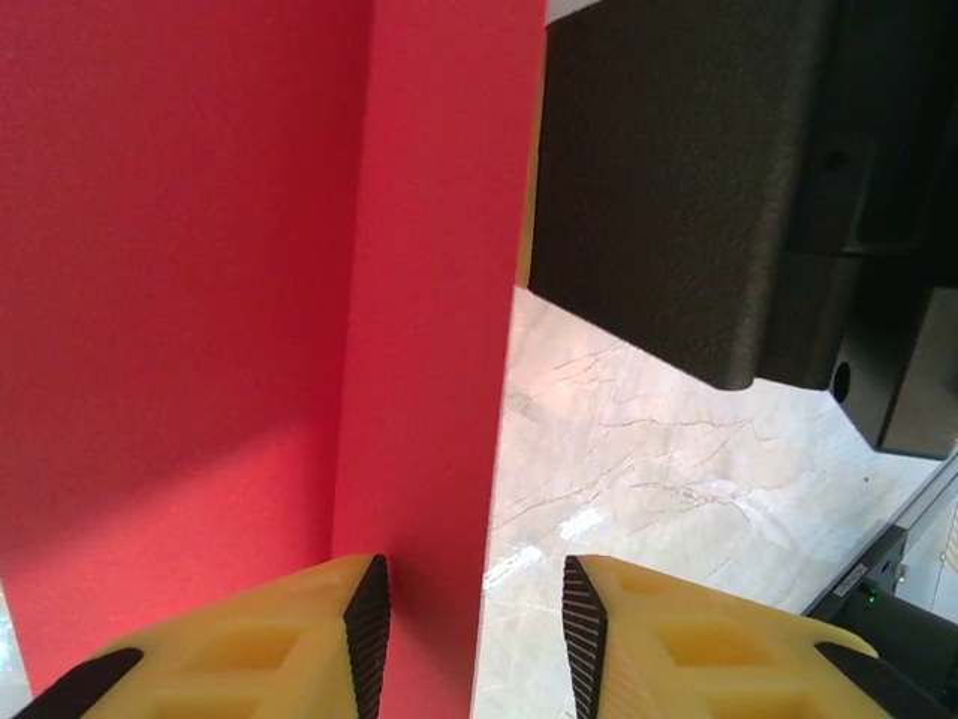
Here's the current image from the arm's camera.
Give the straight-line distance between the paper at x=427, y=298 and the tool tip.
0.05 metres
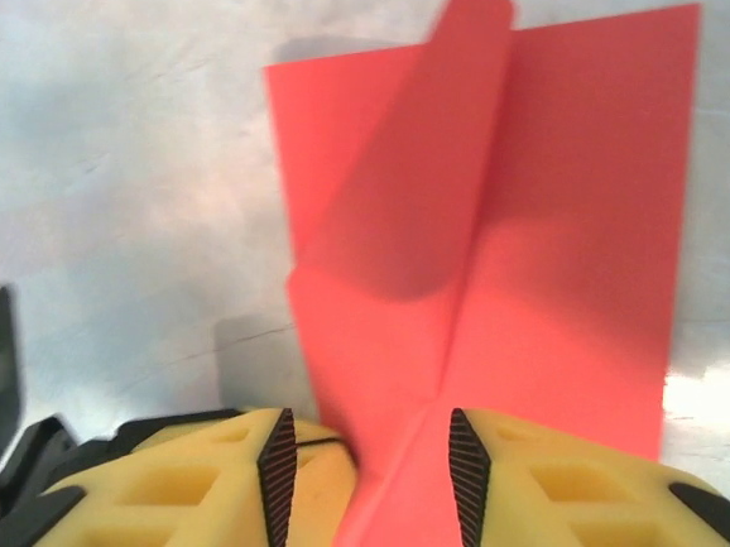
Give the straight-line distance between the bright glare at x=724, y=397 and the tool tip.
0.07 metres
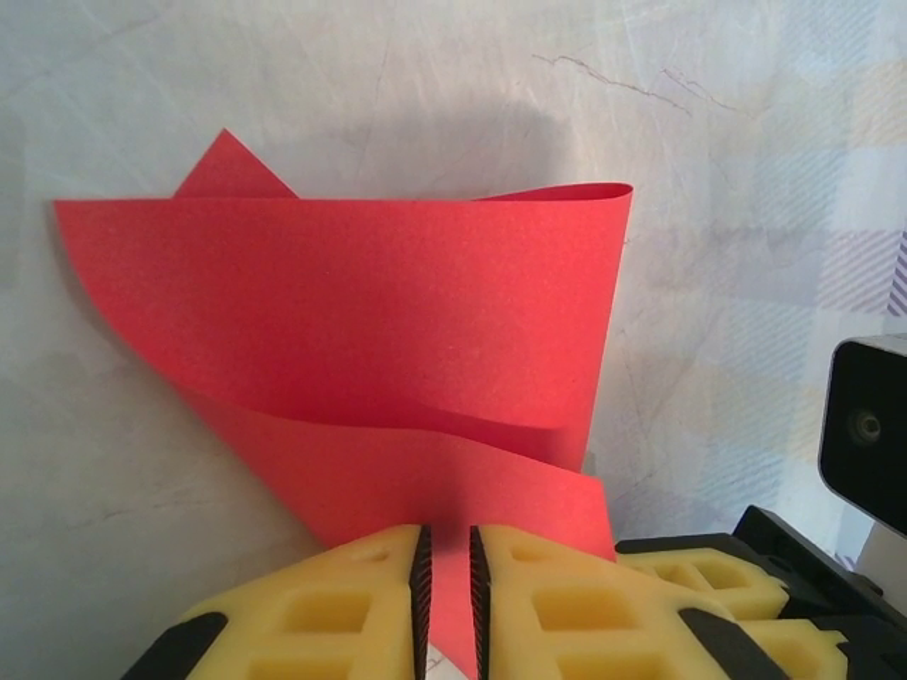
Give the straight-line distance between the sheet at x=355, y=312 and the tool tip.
0.04 metres
